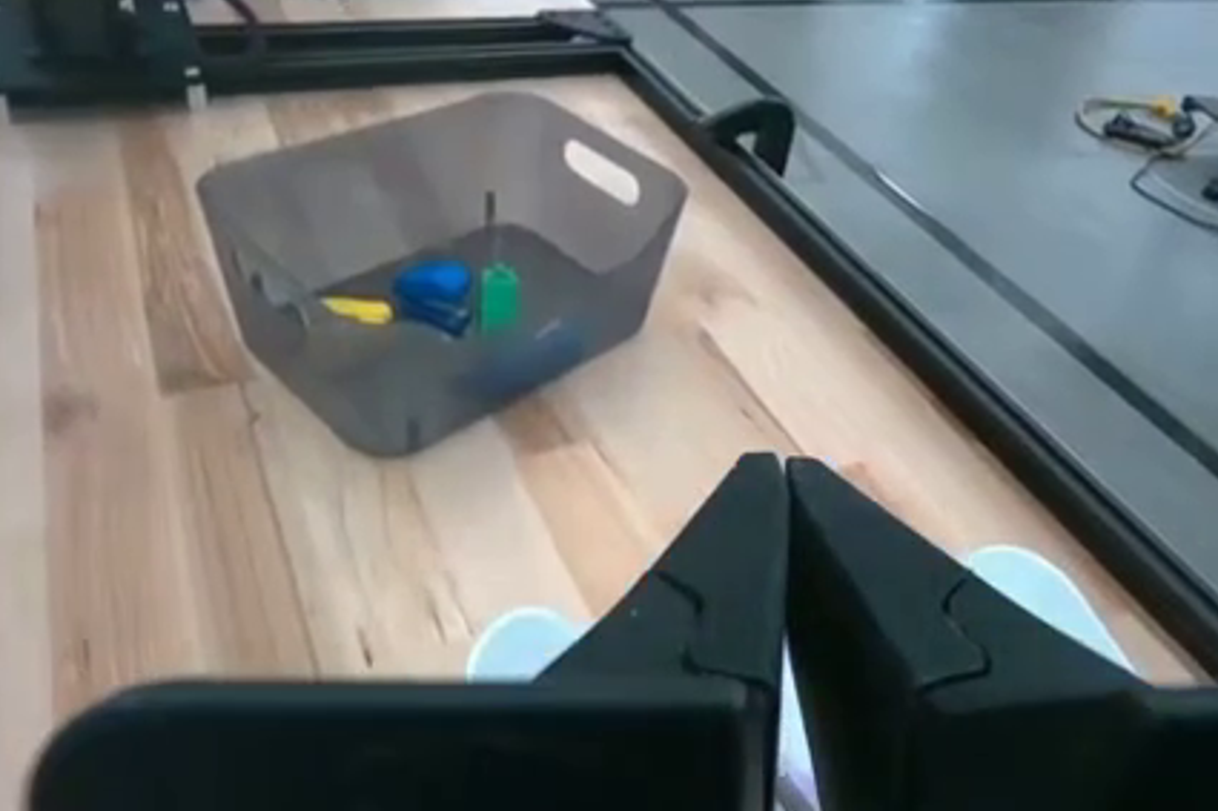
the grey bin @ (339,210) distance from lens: 467mm
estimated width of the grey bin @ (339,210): 216mm
